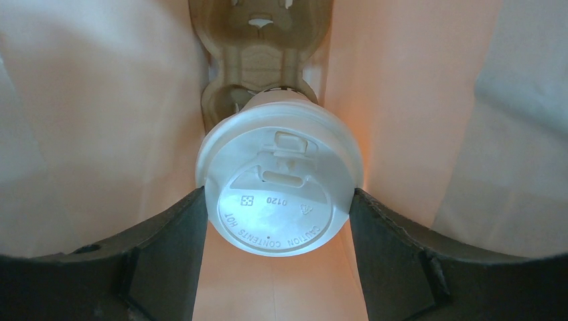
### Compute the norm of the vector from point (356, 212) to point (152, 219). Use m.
approx. 0.09 m

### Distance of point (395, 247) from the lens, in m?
approx. 0.09 m

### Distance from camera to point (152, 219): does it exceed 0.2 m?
no

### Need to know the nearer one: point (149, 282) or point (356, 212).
point (149, 282)

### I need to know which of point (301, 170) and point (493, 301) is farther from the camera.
point (301, 170)

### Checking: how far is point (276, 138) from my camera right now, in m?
approx. 0.13 m

